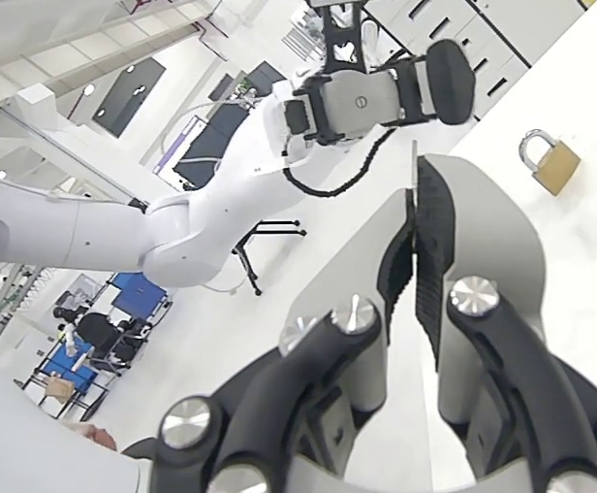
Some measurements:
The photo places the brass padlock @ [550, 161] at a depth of 0.39 m.
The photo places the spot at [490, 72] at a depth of 1.87 m.
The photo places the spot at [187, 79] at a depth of 5.61 m.
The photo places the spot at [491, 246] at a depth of 0.09 m.
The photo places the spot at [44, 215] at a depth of 0.56 m.
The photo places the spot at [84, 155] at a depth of 4.60 m.
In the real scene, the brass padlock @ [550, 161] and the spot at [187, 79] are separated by 5.75 m, point to point.
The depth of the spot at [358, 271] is 0.10 m.
